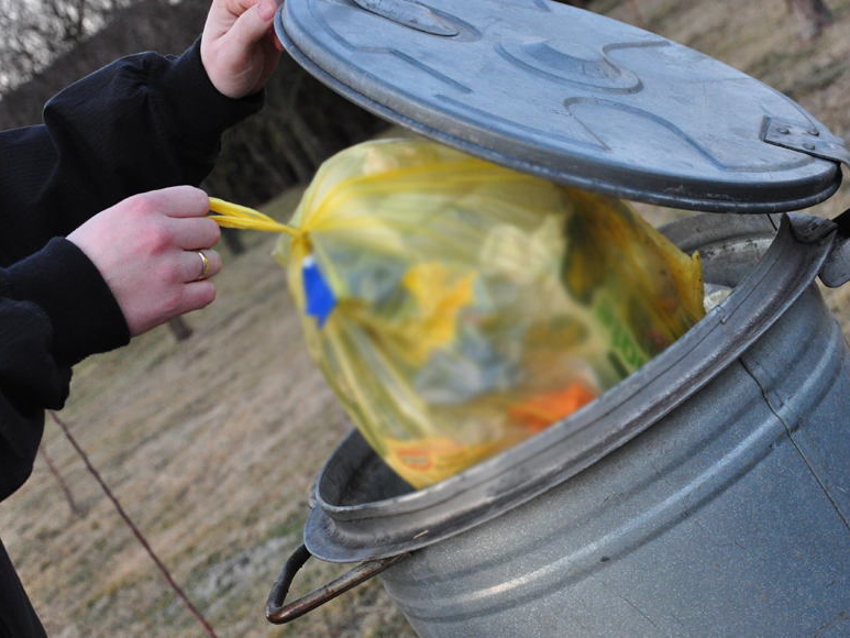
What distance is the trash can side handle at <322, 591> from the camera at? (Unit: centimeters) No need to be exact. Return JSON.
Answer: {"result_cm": 80}
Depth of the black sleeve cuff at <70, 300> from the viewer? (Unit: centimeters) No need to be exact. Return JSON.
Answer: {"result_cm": 74}
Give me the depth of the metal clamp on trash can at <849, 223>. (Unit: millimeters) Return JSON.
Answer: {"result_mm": 847}
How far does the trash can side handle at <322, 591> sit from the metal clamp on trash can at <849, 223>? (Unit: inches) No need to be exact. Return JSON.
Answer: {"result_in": 18}
